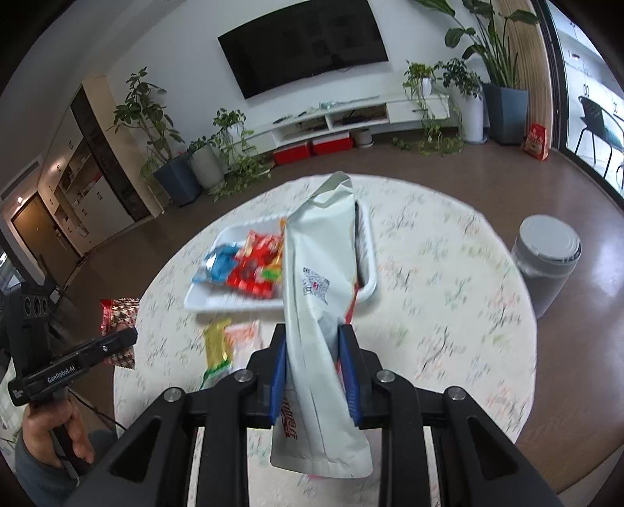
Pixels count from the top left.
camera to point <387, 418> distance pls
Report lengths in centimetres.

Somewhere near 6.1 cm.

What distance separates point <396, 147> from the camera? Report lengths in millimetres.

Point <396, 147> sits about 1702 mm away.

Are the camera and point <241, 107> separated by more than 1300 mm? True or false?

True.

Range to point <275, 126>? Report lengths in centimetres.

Looks like 176.0 cm.

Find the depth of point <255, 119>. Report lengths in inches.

Depth: 75.8 in.

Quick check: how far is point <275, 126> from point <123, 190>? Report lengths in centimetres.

I get 220.7 cm.

